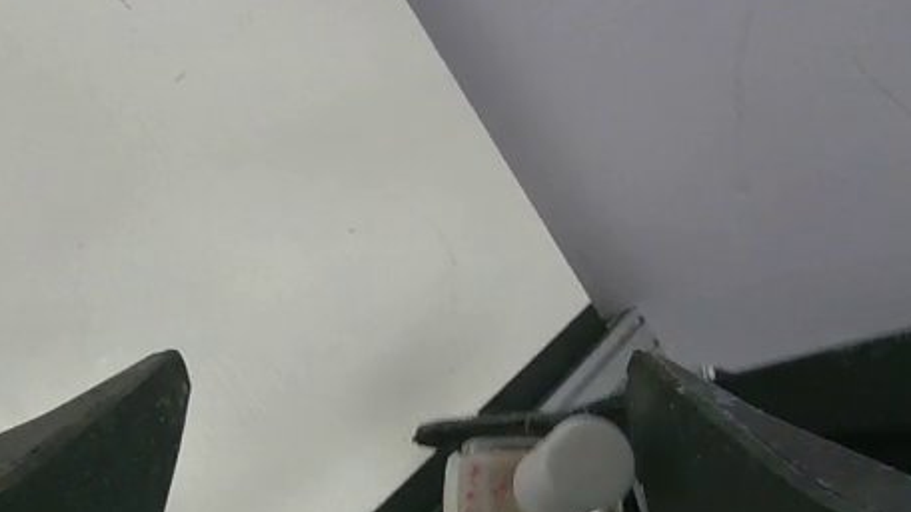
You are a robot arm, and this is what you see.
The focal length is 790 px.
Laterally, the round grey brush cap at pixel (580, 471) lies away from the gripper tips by 1.3 in right.
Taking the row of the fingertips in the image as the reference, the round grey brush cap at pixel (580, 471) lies below it.
